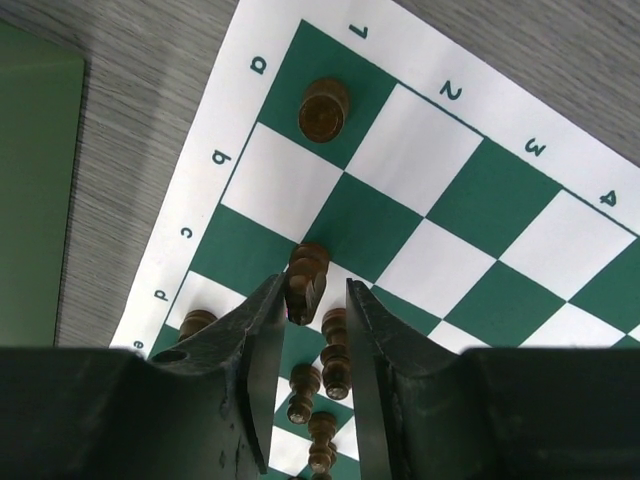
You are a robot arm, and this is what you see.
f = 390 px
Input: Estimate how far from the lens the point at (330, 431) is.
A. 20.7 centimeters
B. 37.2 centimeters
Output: A
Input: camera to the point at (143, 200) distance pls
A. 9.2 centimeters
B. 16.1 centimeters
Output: B
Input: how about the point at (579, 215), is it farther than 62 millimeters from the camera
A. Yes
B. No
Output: A
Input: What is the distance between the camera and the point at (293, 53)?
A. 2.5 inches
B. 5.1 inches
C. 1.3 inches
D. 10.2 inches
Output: B
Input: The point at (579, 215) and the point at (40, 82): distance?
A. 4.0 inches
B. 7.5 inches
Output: B
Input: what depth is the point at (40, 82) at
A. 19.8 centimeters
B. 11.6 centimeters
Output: B
